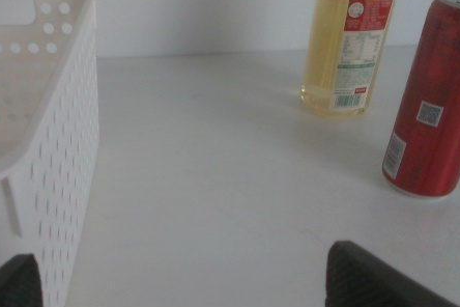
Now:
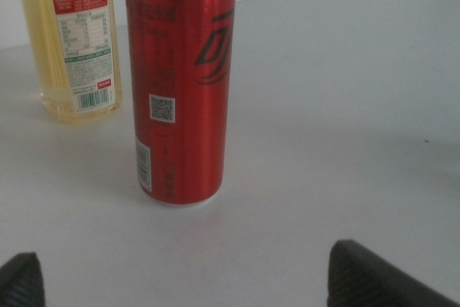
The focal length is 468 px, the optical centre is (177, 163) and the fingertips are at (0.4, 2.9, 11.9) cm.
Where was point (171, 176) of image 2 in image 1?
[418, 169]
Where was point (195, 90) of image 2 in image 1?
out of view
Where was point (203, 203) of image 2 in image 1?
[435, 200]
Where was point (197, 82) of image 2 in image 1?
out of view
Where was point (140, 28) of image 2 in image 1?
[430, 51]
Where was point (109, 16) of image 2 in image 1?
[382, 37]
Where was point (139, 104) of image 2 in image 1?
[408, 107]
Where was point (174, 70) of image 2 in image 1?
[451, 85]
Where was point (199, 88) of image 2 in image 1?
out of view
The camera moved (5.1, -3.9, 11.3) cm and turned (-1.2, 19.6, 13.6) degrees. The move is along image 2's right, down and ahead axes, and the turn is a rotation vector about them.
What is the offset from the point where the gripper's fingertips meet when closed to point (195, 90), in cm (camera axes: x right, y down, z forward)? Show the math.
In image 1: out of view, so can't triangulate
Depth by eye ≈ 24.3 cm
Right of the camera = (x - centre x) · depth / focal length = (195 - 177) · 24.3 / 468 = 0.9 cm
Down from the camera = (y - centre y) · depth / focal length = (90 - 163) · 24.3 / 468 = -3.8 cm
Offset = (right, down, depth) - fingertips = (0.9, -3.8, 24.3) - (0.4, 2.9, 11.9) = (0.5, -6.7, 12.4) cm
Would closing now pinch that exact spot? no
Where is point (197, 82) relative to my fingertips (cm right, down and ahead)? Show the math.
In image 1: out of view, so can't triangulate
Depth by eye ≈ 24.0 cm
Right of the camera = (x - centre x) · depth / focal length = (197 - 177) · 24.0 / 468 = 1.0 cm
Down from the camera = (y - centre y) · depth / focal length = (82 - 163) · 24.0 / 468 = -4.2 cm
Offset = (right, down, depth) - fingertips = (1.0, -4.2, 24.0) - (0.4, 2.9, 11.9) = (0.6, -7.1, 12.1) cm
Would closing now pinch that exact spot? no
